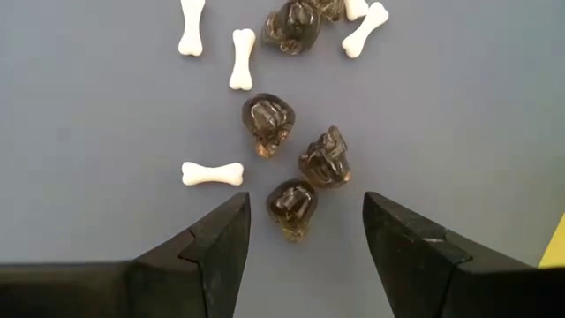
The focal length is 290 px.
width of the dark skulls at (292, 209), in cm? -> 1.9 centimetres.
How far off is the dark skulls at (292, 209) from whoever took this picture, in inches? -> 4.3 inches.
